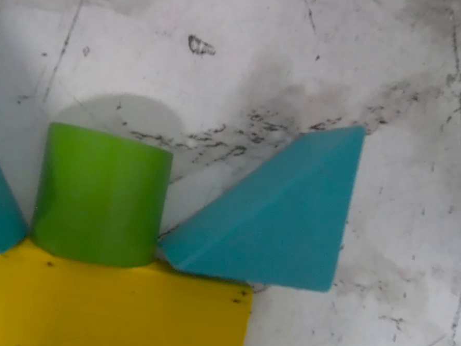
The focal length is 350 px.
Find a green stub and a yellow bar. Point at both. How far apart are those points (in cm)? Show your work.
Green stub: pixel (104, 177), depth ≈ 8.6 cm
Yellow bar: pixel (25, 309), depth ≈ 8.4 cm
Difference in the image plane ≈ 3.5 cm
Depth difference = 8.6 - 8.4 = 0.2 cm
Distance = sqrt(difference in the image plane^2 + depth difference^2) = sqrt(3.5^2 + 0.2^2) = 3.5 cm
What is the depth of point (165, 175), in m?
0.10
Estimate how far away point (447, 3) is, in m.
0.12
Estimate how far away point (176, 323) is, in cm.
9.3
